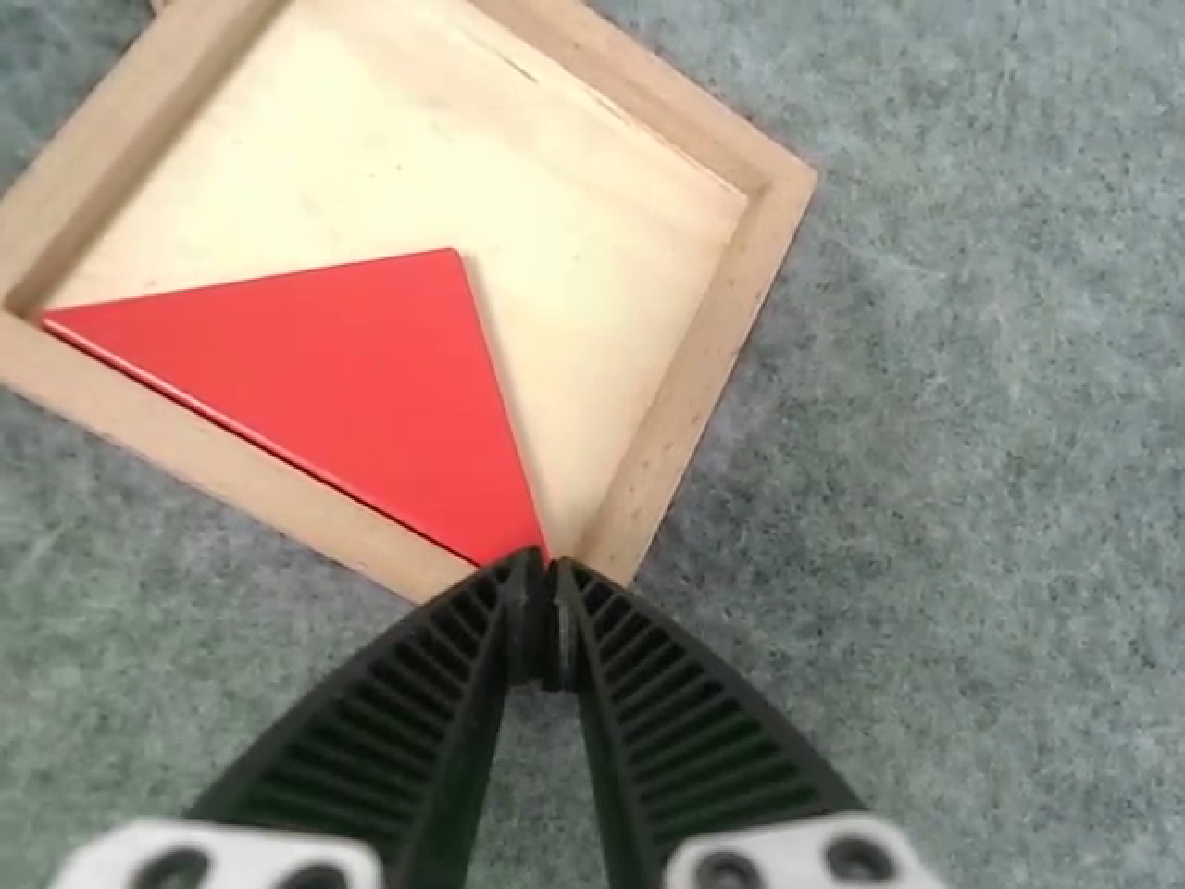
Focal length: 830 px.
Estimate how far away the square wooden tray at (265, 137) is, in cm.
15.0
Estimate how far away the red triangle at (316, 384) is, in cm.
15.0
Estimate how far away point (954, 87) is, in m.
0.216
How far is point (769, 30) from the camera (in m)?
0.200
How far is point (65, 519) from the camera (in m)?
0.135
